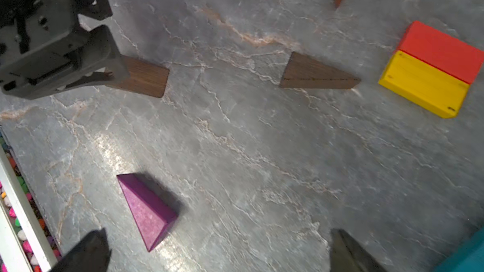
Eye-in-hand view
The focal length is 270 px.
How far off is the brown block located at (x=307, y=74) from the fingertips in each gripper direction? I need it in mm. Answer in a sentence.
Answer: The end effector reaches the brown block located at (x=307, y=74) with its fingertips after moving 78mm right, 2mm up and 149mm forward.
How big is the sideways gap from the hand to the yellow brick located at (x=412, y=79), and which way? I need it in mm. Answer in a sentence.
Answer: The TCP must translate sideways to align with the yellow brick located at (x=412, y=79), by 166mm right.
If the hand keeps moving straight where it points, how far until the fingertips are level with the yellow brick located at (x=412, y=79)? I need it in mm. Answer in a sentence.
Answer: The approach depth from the fingertips to the yellow brick located at (x=412, y=79) is about 149mm.
